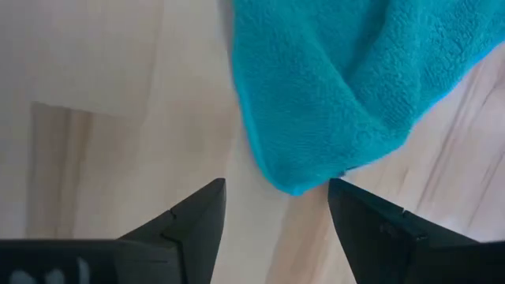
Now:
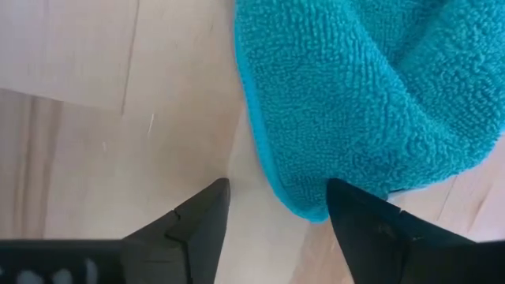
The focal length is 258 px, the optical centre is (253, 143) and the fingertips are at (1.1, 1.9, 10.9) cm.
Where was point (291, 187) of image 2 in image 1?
[276, 170]
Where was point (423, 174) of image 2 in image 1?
[367, 155]
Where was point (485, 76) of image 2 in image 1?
[402, 87]
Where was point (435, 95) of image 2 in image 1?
[373, 100]
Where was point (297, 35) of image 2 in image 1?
[283, 62]
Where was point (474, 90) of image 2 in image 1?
[396, 96]
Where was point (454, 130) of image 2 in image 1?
[385, 123]
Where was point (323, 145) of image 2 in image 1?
[299, 138]
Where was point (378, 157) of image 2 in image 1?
[338, 145]
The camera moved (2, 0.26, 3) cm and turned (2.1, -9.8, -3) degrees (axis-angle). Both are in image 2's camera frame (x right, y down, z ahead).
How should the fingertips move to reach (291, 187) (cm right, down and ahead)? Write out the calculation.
Same point in image 1: (276, 170)
Lens distortion: small
Corrected for the turn = (276, 170) rotated by (-2.1, 9.8, 3) degrees = (320, 183)
Shift in x = 320 − 291 = 29 px
Pixels from centre = 320 − 253 = 67 px
Depth = (focal length × move right − pixels from centre × move ahead) / shift = (258 × 2 − 67 × 3) / 29 = (516 − 201) / 29 = 315 / 29 = 10.9 cm
Right of the camera = (x − centre x) × depth / focal length = (291 − 253) × 10.9 / 258 = 1.6 cm
Down from the camera = (y − centre y) × depth / focal length = (187 − 143) × 10.9 / 258 = 1.9 cm
From the fingertips = (right, down, depth) − fingertips = (1.6, 1.9, 10.9) − (1.1, 1.9, 10.9) = (0.5, 0.0, 0.0) cm
Is that point where the fingertips would close? yes
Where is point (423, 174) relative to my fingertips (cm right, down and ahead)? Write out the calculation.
Same point in image 1: (367, 155)
Lens distortion: small
Corrected for the turn = (367, 155) rotated by (-2.1, 9.8, 3) degrees = (424, 174)
Shift in x = 424 − 423 = 1 px, too small to triangulate
Estimated depth ≈ 10.7 cm
Right of the camera = (x − centre x) × depth / focal length = (423 − 253) × 10.7 / 258 = 7.1 cm
Down from the camera = (y − centre y) × depth / focal length = (174 − 143) × 10.7 / 258 = 1.3 cm
From the fingertips = (right, down, depth) − fingertips = (7.1, 1.3, 10.7) − (1.1, 1.9, 10.9) = (6.0, -0.6, -0.2) cm
Is that point where the fingertips would close? no
